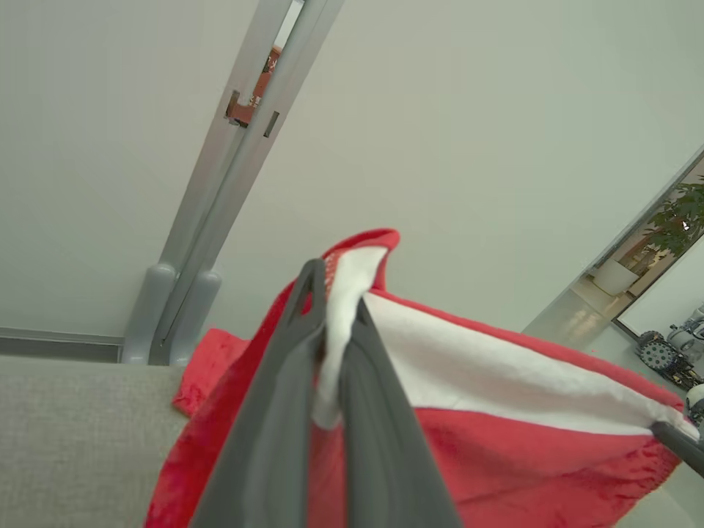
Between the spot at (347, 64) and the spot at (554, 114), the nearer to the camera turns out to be the spot at (347, 64).
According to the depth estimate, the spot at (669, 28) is 61.7 centimetres from the camera.
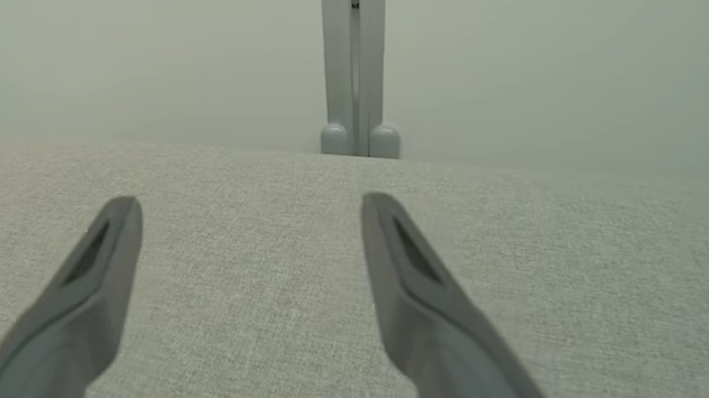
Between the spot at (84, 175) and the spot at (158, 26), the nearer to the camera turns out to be the spot at (84, 175).
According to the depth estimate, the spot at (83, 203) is 37.7 centimetres from the camera.
